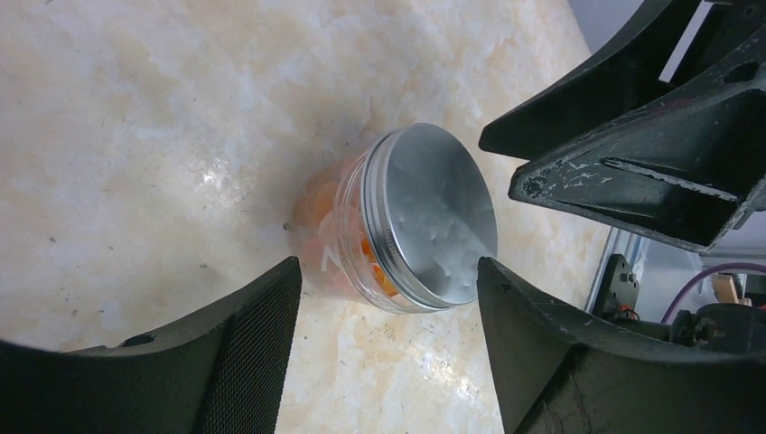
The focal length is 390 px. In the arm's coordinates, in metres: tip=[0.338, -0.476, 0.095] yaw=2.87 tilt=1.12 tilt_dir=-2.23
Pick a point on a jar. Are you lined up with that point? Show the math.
Jar: at (395, 228)
Going straight down, the gripper lands at: (382, 267)
Offset right in the picture ≈ 0.000 m
Offset up in the picture ≈ 0.015 m
Picture right, in the arm's axes = (cos(yaw), sin(yaw)) = (cos(2.87), sin(2.87)) = (-0.963, 0.268)
Picture up, in the arm's axes = (-sin(yaw), cos(yaw)) = (-0.268, -0.963)
Move = offset right × picture right + offset up × picture up = 0.000 × (-0.963, 0.268) + 0.015 × (-0.268, -0.963) = (-0.004, -0.014) m
New position = tip + move = (0.338, -0.476) + (-0.004, -0.014) = (0.334, -0.490) m
Length of the move = √((-0.004)² + (-0.014)²) = 0.015 m
Lined up (within 0.02 m)? 0.015 < 0.02, so yes
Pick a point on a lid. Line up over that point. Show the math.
Lid: at (426, 208)
Going straight down, the gripper lands at: (382, 267)
Offset right in the picture ≈ 0.020 m
Offset up in the picture ≈ 0.024 m
Picture right, in the arm's axes = (cos(yaw), sin(yaw)) = (cos(2.87), sin(2.87)) = (-0.963, 0.268)
Picture up, in the arm's axes = (-sin(yaw), cos(yaw)) = (-0.268, -0.963)
Move = offset right × picture right + offset up × picture up = 0.020 × (-0.963, 0.268) + 0.024 × (-0.268, -0.963) = (-0.026, -0.018) m
New position = tip + move = (0.338, -0.476) + (-0.026, -0.018) = (0.312, -0.494) m
Length of the move = √((-0.026)² + (-0.018)²) = 0.032 m
Lined up to begin with (within 0.02 m)? 0.032 ≥ 0.02, so no
